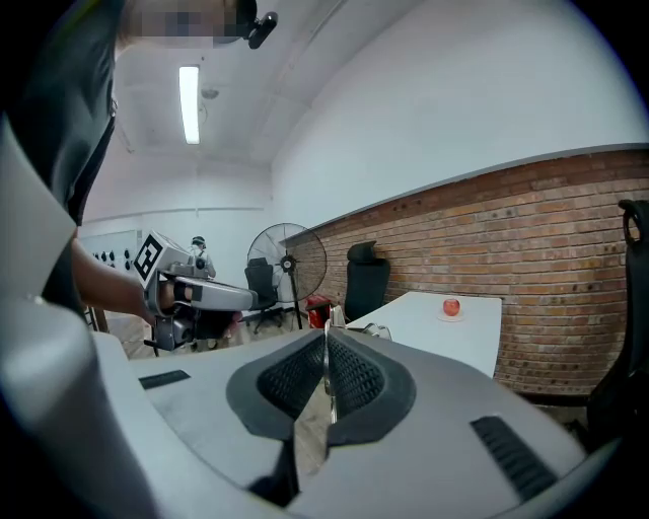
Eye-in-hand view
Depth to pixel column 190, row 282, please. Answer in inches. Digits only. 6.0
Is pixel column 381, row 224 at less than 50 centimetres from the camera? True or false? False.
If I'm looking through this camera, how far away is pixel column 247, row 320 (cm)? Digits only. 271.7
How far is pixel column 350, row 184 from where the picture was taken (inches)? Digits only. 49.9
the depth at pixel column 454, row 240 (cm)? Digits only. 77.4
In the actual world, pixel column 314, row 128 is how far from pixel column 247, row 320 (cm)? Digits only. 337.6
